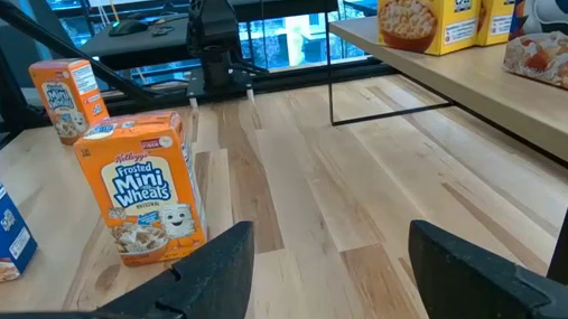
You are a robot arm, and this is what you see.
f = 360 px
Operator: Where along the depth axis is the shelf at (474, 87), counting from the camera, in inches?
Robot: 8.3 inches.
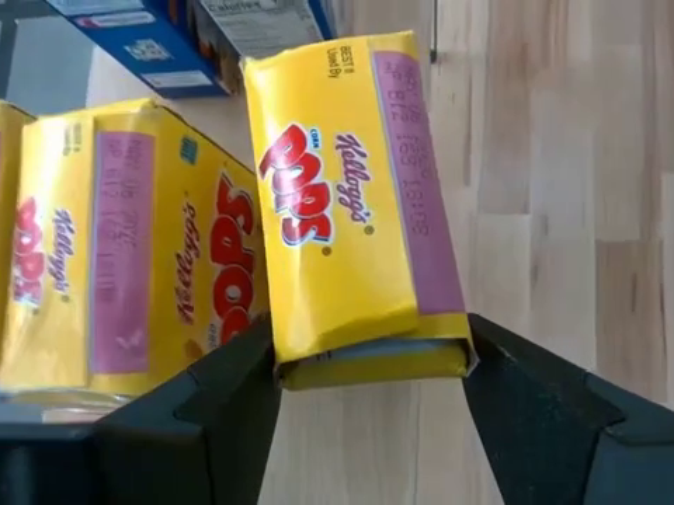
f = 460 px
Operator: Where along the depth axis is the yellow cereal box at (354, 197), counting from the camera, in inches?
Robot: 3.4 inches.
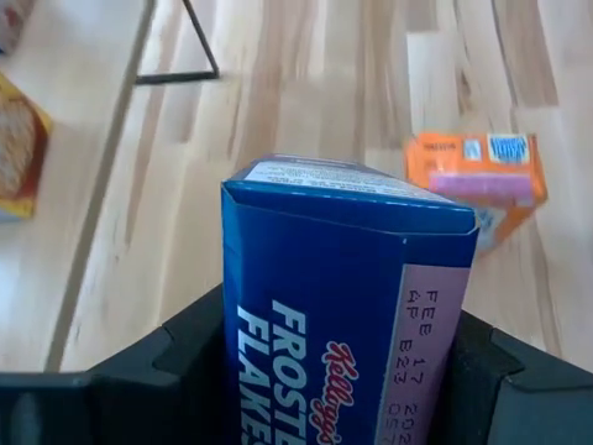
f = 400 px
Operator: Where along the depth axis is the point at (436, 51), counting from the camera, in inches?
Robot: 16.5 inches.
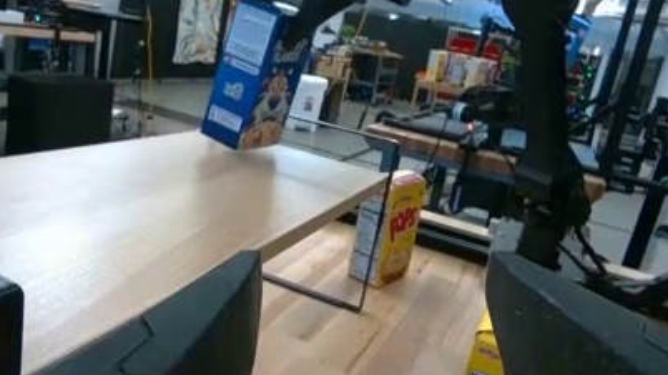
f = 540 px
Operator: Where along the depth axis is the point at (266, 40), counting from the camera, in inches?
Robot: 16.8 inches.
